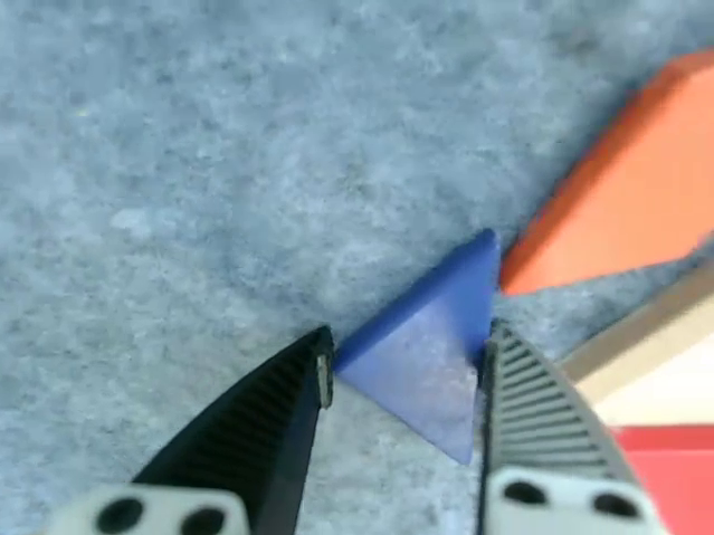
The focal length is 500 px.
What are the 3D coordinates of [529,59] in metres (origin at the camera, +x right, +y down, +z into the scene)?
(0.027, -0.033, 0.080)

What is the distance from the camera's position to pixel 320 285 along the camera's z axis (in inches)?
4.25

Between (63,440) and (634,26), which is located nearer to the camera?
(634,26)

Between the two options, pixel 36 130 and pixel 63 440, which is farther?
pixel 63 440

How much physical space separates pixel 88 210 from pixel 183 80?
3.6cm

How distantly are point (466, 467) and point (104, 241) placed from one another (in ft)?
0.348

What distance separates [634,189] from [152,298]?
0.098 meters

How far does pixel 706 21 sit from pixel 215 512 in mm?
102

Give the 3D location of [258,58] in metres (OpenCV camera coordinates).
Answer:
(-0.016, -0.035, 0.084)

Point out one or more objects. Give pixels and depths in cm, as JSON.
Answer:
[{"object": "dark blue triangle", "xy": [430, 359], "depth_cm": 10.7}]

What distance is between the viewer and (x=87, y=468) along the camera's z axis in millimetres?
154

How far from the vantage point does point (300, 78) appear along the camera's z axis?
0.278 feet

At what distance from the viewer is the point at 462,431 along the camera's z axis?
0.118 m

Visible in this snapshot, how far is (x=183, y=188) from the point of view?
98 millimetres

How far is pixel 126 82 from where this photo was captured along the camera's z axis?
88 millimetres

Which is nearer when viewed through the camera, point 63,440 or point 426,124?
point 426,124

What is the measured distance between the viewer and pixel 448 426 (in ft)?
0.385

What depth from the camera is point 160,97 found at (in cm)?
8.9
